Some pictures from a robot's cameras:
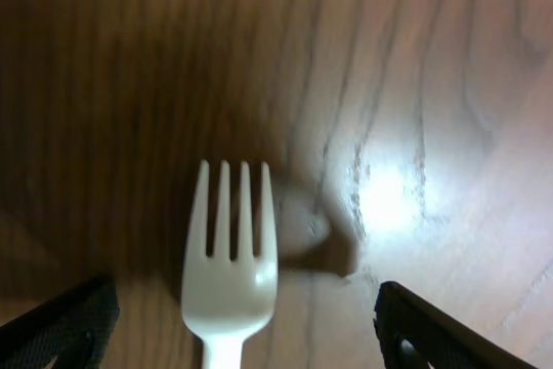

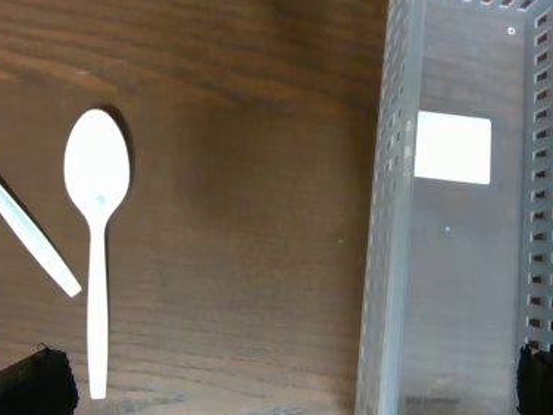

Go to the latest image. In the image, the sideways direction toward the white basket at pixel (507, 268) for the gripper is right.
